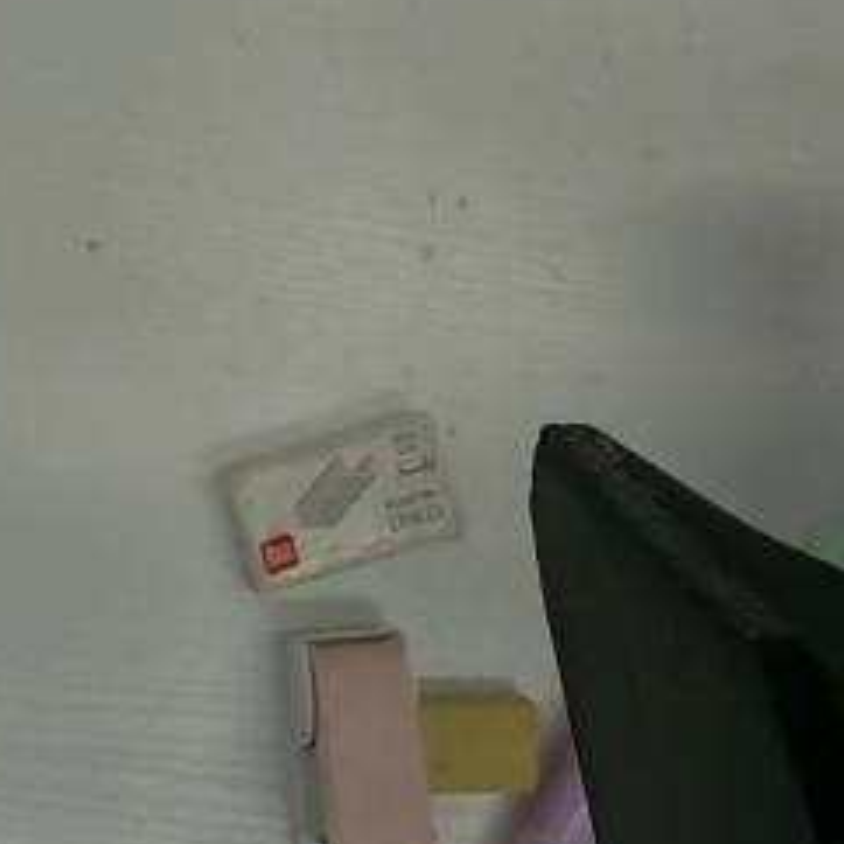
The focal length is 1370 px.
Q1. If the yellow eraser near (485, 726) were pushed sideways until it fit snugly against the labelled eraser near (351, 499), which way would it travel in the photo, left or right?
A1. Left

Q2. To wedge a folded napkin into the gap between the yellow eraser near (485, 726) and the labelled eraser near (351, 499), which side of the yellow eraser near (485, 726) should it go against, from the camera's view: right or left?
A2. Left

